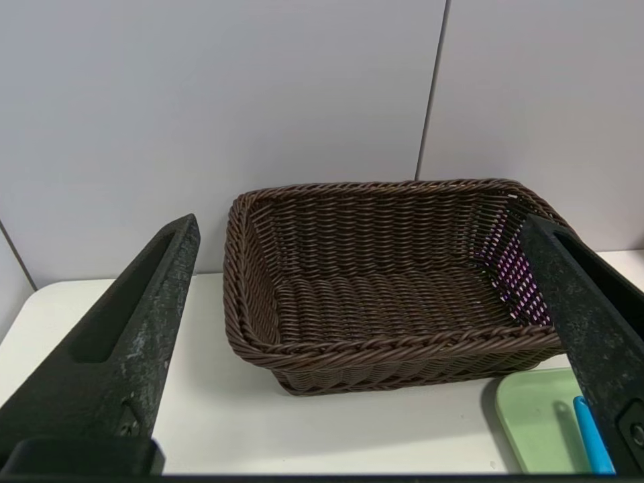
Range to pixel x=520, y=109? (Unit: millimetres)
403 mm
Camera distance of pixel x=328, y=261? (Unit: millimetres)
456 mm
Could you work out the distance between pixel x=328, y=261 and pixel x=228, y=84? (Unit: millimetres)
198 mm
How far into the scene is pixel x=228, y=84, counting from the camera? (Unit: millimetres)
363 mm
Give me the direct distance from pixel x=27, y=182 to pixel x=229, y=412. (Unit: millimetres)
281 mm
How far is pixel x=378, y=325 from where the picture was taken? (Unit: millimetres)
414 mm
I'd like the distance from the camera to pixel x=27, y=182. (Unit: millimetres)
399 mm
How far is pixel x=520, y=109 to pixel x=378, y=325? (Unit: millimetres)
244 mm
